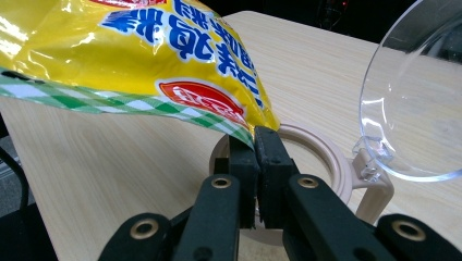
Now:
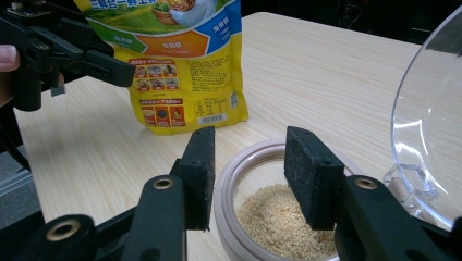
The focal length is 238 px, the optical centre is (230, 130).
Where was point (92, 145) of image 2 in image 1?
[81, 132]
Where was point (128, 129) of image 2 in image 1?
[117, 118]
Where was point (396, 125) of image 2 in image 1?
[362, 103]
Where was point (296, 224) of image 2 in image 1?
hidden
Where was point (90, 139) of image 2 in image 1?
[80, 127]
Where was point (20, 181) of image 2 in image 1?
out of view
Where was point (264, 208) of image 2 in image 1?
hidden
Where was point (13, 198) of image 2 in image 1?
out of view
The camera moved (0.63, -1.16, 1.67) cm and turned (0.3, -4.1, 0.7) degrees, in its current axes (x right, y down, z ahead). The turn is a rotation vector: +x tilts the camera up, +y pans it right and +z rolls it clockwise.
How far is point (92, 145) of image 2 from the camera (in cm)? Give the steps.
Same point in image 1: (81, 132)
Lens distortion: small
Corrected for the turn = (81, 132) rotated by (-0.3, 4.1, -0.7) degrees = (104, 135)
Shift in x = 104 - 92 = 12 px
Pixels from centre = 104 - 230 = -126 px
Depth = (focal length × move right - pixels from centre × move ahead) / shift = (238 × 0.63 - (-126) × 1.67) / 12 = (149.94 - (-210.42)) / 12 = 360.36 / 12 = 30.0 cm
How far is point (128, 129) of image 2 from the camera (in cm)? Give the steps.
Same point in image 1: (117, 118)
Lens distortion: small
Corrected for the turn = (117, 118) rotated by (-0.3, 4.1, -0.7) degrees = (137, 121)
Shift in x = 137 - 128 = 9 px, too small to triangulate
Estimated depth ≈ 31.1 cm
